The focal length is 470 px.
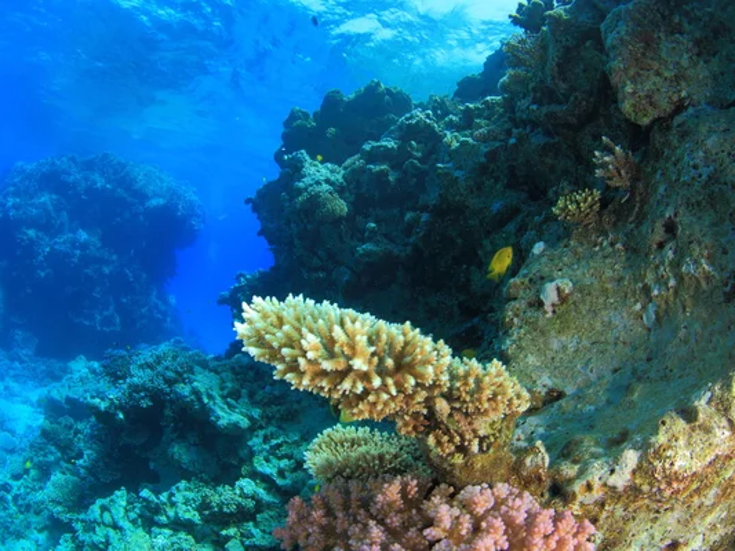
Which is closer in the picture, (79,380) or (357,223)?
(357,223)

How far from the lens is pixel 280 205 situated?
1342 cm

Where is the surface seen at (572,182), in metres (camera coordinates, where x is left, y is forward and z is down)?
(-2.59, 5.90, -1.17)

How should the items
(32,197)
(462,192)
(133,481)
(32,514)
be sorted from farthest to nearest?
1. (32,197)
2. (32,514)
3. (133,481)
4. (462,192)

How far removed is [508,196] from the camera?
275 inches

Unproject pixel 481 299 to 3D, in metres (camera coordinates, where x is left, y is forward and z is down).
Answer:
(-1.76, 7.21, 0.37)

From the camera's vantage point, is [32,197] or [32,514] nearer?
[32,514]

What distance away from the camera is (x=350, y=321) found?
10.1 feet

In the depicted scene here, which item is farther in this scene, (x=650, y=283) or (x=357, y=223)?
(x=357, y=223)

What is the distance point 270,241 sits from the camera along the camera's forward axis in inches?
543

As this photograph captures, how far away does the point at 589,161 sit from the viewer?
575 centimetres

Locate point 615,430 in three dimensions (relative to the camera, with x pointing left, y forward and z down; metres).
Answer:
(-1.70, 3.21, 1.06)

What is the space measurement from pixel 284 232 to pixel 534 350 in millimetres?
9217

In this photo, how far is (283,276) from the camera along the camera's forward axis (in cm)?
1316

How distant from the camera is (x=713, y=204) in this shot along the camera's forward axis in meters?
3.81

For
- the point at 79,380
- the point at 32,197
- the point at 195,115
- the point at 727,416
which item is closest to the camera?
the point at 727,416

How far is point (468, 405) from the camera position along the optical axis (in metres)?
3.02

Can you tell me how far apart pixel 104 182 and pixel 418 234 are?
26426 millimetres

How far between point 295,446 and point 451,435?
4481mm

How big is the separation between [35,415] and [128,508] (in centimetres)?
1912

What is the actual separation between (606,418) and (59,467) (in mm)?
14624

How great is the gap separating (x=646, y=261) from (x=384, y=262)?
5.49 m

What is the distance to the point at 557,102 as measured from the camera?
20.3 feet
